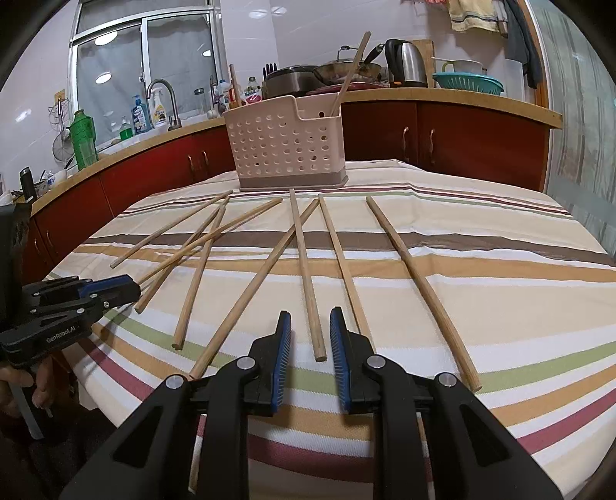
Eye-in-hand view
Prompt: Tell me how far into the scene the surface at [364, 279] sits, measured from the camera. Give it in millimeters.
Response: 161

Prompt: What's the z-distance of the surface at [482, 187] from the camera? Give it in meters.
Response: 0.295

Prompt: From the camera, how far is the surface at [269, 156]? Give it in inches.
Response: 13.0

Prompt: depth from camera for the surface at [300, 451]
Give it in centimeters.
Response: 7.5

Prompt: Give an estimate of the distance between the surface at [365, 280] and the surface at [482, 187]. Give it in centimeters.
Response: 30.6

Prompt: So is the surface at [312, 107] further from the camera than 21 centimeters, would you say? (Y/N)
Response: Y

